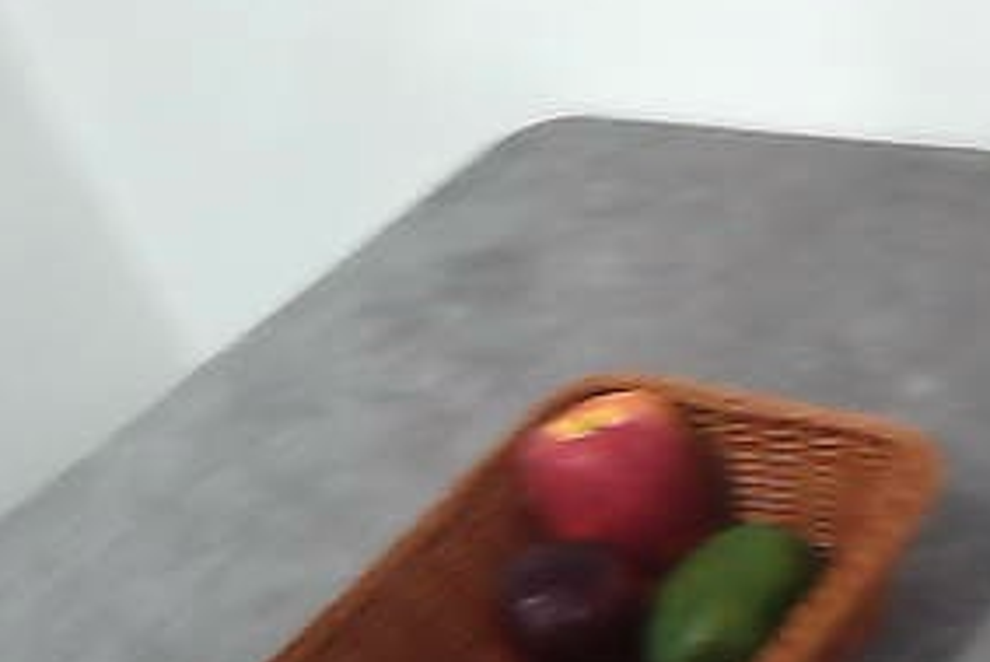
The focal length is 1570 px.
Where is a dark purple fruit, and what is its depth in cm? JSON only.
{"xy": [575, 604], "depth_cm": 56.7}
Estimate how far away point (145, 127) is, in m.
1.403
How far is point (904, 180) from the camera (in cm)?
86.3
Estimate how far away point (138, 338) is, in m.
1.599
